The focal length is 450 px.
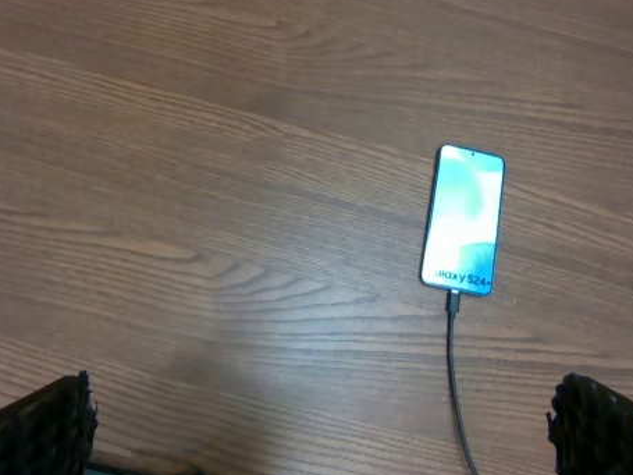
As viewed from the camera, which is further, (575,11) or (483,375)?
(575,11)

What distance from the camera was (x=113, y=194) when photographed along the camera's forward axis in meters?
0.449

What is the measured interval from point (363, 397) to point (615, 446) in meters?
0.377

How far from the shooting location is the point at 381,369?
441 millimetres

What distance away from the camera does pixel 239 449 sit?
0.410 m

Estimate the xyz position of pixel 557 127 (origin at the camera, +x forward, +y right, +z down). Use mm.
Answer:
(530, 281, -128)

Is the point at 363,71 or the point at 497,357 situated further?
the point at 363,71

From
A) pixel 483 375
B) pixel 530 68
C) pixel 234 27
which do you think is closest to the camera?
pixel 483 375

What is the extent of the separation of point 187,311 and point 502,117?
40.9 centimetres

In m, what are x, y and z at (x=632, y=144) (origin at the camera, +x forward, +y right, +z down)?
(0.538, 0.374, -0.110)

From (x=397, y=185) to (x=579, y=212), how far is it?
21.0cm

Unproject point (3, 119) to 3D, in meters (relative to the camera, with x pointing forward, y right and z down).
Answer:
(0.454, -0.319, -0.121)

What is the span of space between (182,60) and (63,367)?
33.5cm

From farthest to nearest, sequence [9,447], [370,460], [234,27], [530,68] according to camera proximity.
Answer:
[530,68], [234,27], [370,460], [9,447]

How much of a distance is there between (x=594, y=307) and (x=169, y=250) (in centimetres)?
44.9

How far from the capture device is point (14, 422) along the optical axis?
0.069 m

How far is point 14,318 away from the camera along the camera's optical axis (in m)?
0.412

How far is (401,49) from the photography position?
0.530m

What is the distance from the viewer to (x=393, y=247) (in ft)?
1.547

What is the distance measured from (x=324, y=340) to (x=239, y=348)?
0.082 metres

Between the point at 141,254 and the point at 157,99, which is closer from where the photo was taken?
the point at 141,254

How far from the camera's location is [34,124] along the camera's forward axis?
456 mm

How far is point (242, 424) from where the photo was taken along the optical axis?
0.415 meters
